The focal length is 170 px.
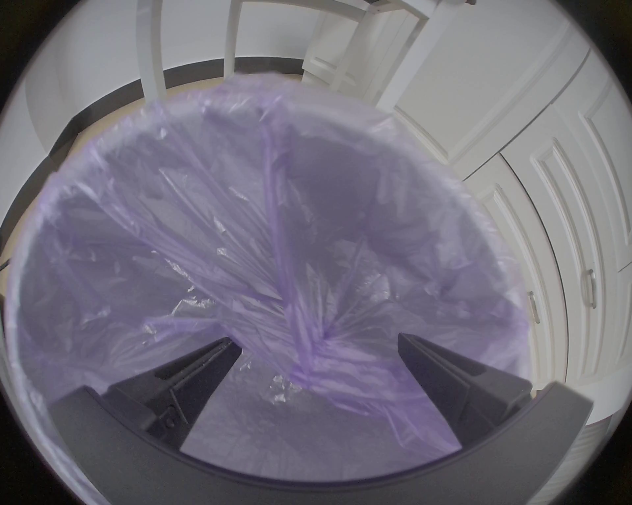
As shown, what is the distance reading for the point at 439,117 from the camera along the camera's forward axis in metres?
0.294

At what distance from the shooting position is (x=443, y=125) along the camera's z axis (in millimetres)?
297

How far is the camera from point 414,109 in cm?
33.1

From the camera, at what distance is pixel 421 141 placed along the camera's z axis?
0.366m
